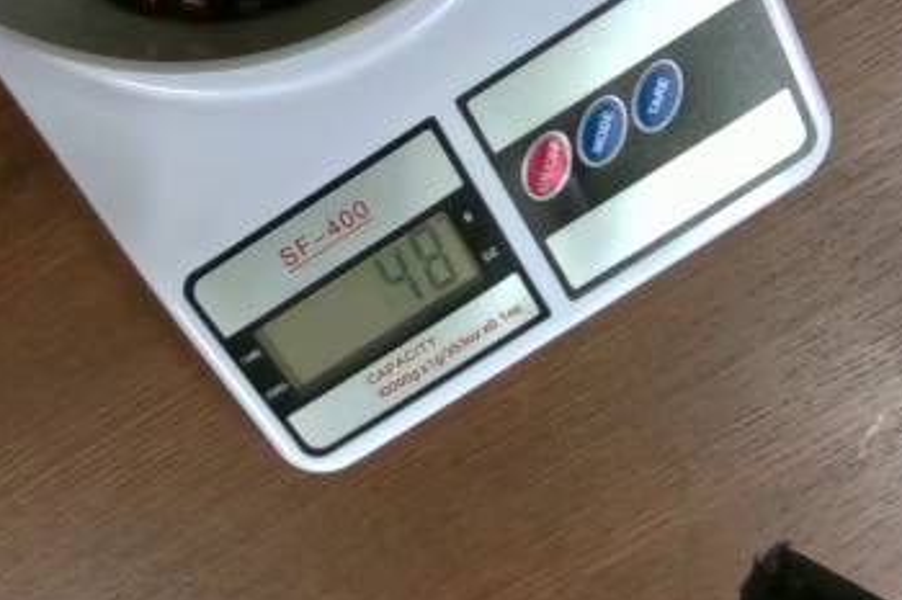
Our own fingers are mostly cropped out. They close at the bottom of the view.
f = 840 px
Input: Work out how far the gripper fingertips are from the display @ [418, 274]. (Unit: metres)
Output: About 0.108 metres straight-line.
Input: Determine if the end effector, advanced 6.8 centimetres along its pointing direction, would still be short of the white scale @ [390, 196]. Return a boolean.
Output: true
